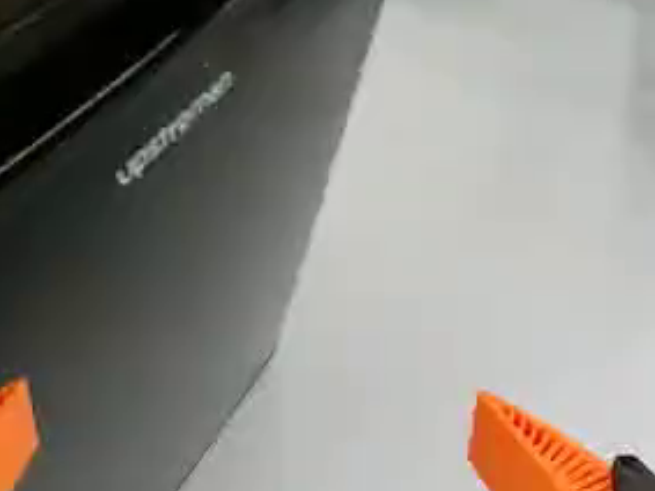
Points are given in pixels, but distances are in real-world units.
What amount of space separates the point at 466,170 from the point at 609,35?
69.2 cm

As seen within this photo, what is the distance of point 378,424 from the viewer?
91.4 centimetres

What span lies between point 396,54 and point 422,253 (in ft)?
1.868

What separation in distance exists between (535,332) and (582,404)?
14.3 cm

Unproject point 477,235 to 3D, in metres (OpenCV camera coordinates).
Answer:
(0.297, -0.017, 1.172)

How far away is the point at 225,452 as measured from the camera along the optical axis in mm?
838

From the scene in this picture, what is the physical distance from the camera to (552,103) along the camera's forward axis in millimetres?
1427

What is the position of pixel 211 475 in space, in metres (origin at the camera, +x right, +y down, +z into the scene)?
(-0.179, 0.355, 0.816)

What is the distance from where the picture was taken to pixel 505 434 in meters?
0.163

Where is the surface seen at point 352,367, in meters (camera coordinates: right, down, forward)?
(0.040, 0.213, 0.962)

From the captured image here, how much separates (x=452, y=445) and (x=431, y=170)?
0.583 meters

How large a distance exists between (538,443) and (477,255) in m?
1.017

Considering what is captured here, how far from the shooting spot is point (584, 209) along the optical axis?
1.263 meters

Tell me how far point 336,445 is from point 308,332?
200mm

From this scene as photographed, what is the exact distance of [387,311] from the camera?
103.4cm

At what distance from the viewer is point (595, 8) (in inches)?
65.76

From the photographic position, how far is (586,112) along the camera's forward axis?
1.431 m

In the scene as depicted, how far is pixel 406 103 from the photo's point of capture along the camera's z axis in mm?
1339
